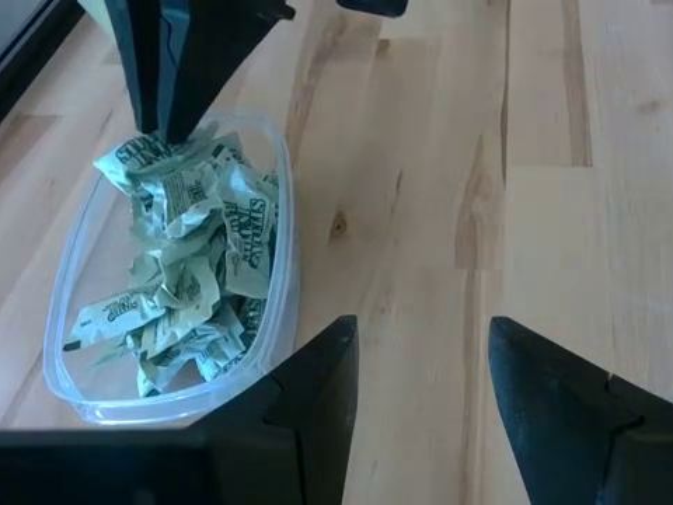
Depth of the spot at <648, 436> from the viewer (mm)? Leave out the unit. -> 51
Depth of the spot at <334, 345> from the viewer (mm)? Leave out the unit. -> 88
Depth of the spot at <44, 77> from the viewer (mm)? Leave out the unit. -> 373
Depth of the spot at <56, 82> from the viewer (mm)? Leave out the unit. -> 367
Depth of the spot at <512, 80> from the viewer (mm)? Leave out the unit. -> 263
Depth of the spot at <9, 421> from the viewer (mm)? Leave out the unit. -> 227
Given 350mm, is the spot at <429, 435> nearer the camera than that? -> yes
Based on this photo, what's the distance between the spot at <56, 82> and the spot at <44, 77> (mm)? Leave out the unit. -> 15
